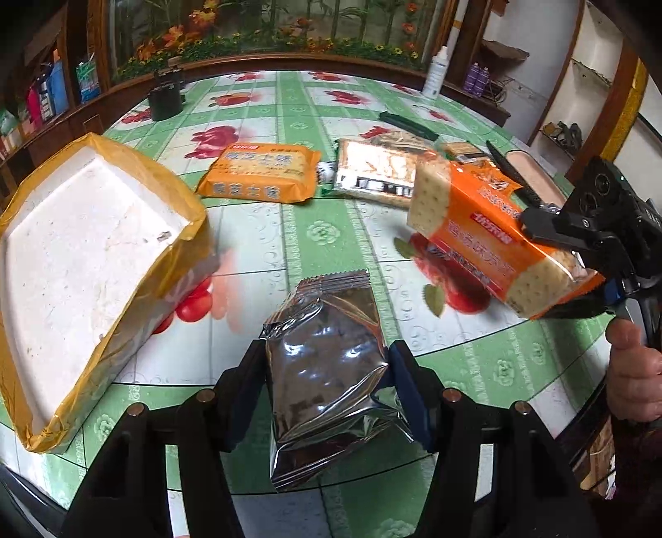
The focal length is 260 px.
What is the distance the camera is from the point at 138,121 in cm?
28.9

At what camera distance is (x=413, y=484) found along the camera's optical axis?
0.308 ft

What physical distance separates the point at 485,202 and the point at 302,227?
4.81 inches

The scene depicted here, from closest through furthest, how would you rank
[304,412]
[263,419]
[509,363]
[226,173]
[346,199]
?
[304,412], [263,419], [509,363], [226,173], [346,199]

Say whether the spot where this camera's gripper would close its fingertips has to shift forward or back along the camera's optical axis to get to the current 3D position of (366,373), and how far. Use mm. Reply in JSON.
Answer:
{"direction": "back", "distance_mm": 34}

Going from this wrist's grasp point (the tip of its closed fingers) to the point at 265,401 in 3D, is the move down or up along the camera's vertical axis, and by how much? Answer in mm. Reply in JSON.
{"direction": "down", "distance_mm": 26}

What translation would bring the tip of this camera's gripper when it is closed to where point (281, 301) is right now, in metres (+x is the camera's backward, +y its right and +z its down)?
(-0.015, -0.027, -0.021)

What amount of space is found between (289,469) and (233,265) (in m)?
0.12

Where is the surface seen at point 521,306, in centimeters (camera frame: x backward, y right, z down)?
(-12.2, 11.7, 1.7)

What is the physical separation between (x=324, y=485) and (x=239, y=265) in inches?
5.34

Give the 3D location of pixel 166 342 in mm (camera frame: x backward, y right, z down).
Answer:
(-120, -92, 36)

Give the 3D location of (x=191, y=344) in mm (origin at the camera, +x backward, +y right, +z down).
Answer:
(-122, -76, 36)

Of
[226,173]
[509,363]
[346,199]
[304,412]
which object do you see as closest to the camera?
[304,412]

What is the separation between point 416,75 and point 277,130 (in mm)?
1322

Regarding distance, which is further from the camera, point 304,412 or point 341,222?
point 341,222

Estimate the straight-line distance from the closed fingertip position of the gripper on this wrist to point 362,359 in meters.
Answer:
0.03

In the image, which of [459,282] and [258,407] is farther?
[459,282]

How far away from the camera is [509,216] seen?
0.11 meters

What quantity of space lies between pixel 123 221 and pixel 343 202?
7.47 inches

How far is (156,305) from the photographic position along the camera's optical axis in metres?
0.11

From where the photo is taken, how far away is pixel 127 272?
135 millimetres

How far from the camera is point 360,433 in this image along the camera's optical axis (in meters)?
0.09

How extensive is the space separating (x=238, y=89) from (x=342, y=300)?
50.3 centimetres

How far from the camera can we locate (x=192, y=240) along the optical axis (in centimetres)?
11.2

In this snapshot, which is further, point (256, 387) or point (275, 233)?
point (275, 233)

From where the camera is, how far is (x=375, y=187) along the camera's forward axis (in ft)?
0.62

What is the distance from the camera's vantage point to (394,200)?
19.3 centimetres
